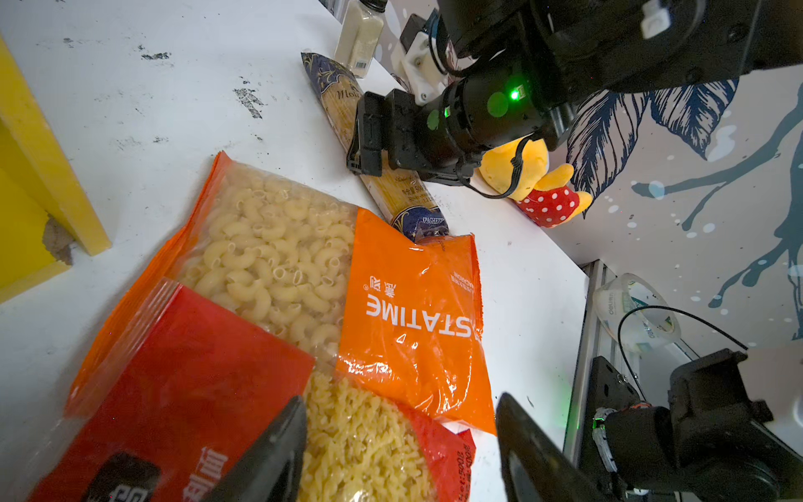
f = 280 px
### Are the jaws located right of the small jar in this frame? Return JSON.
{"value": true}

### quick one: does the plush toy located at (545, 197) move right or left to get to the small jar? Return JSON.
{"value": "left"}

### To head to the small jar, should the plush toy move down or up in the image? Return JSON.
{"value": "up"}

